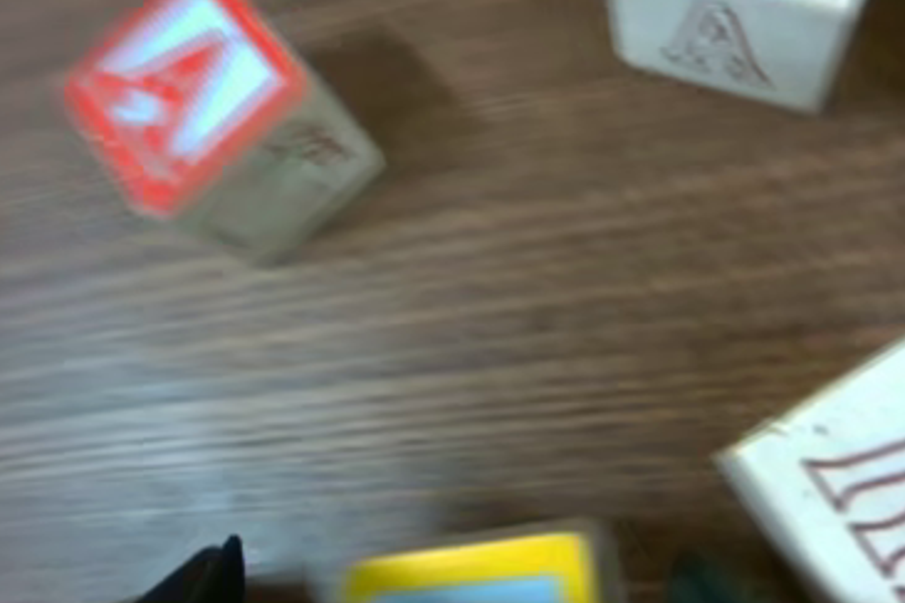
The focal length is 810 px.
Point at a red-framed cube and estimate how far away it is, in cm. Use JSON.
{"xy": [238, 154], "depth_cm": 11.1}
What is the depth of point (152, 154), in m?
0.113
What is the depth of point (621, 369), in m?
0.121
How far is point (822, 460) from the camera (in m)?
0.085
